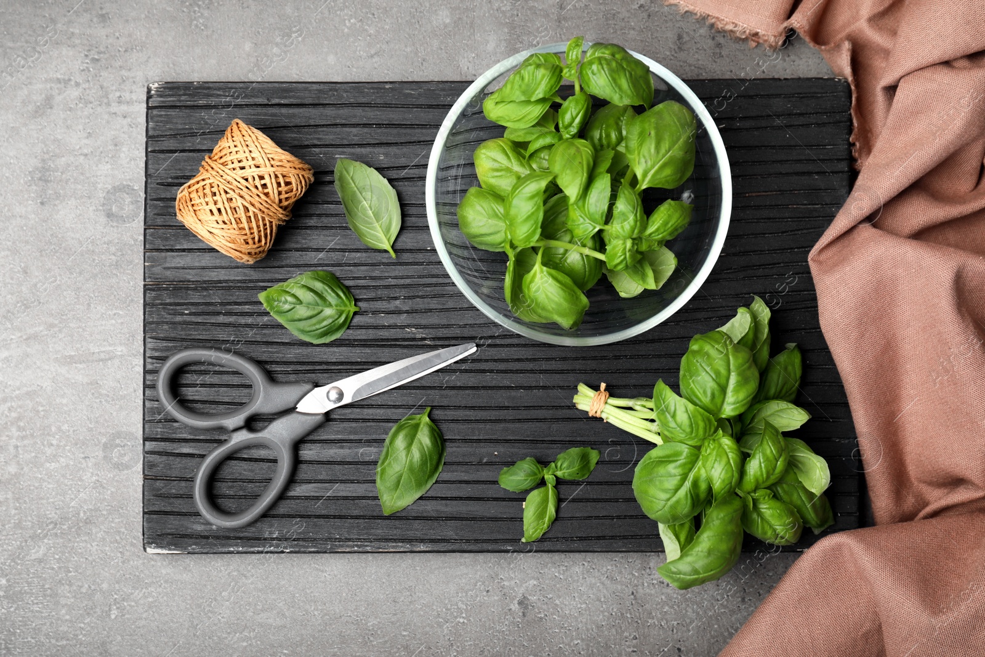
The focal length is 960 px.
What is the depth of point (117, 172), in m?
0.677
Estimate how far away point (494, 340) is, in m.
0.625
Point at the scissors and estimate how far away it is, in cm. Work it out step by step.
Location: (282, 425)
Edges: (181, 423), (474, 346)
Apparent size = √((474 - 181)² + (423 - 346)²) = 303 px
Actual size ≈ 19.2 cm
Distance from the camera = focal length · actual size / apparent size = 960 · 19.2 / 303 = 60.8 cm
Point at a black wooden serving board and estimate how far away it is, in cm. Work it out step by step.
Location: (439, 315)
Edges: (149, 354), (814, 290)
Apparent size = √((814 - 149)² + (354 - 290)²) = 668 px
Actual size ≈ 43.4 cm
Distance from the camera = focal length · actual size / apparent size = 960 · 43.4 / 668 = 62.4 cm
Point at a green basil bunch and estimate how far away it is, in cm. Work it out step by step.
Location: (579, 182)
Edges: (551, 320), (607, 44)
Apparent size = √((607 - 551)² + (320 - 44)²) = 282 px
Actual size ≈ 15.2 cm
Distance from the camera = focal length · actual size / apparent size = 960 · 15.2 / 282 = 51.7 cm
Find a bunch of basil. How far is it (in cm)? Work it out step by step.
Location: (725, 450)
Edges: (715, 578), (739, 308)
Apparent size = √((739 - 715)² + (578 - 308)²) = 271 px
Actual size ≈ 15.9 cm
Distance from the camera = focal length · actual size / apparent size = 960 · 15.9 / 271 = 56.3 cm
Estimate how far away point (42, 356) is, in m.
0.674
